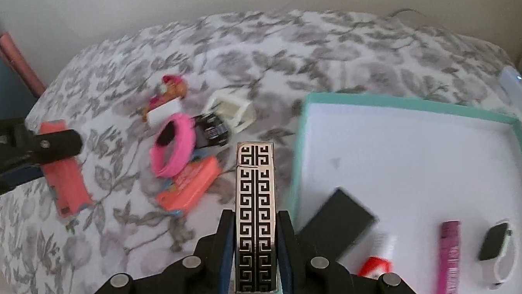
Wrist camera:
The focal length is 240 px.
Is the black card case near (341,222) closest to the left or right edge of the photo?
Right.
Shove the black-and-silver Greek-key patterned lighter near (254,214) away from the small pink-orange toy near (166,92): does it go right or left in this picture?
Right.
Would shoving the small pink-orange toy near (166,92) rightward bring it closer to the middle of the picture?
Yes.
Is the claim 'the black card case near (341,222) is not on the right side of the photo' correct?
No.
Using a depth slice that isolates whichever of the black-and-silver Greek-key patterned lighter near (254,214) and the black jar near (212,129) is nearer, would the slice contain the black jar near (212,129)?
No.
